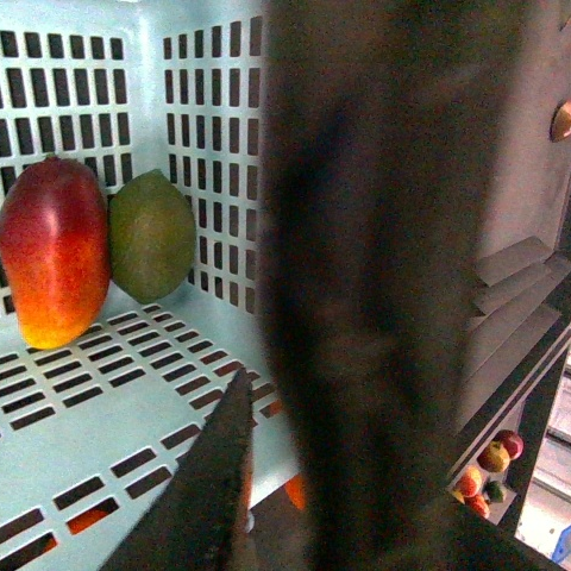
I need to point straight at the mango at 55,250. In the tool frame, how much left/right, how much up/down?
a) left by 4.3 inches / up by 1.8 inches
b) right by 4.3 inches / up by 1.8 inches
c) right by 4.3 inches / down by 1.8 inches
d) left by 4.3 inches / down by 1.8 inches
d
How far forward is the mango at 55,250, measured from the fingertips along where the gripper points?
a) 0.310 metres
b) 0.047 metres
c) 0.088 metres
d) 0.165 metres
d
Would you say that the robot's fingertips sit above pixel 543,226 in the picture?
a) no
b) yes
a
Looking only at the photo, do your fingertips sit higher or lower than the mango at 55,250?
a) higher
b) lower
b
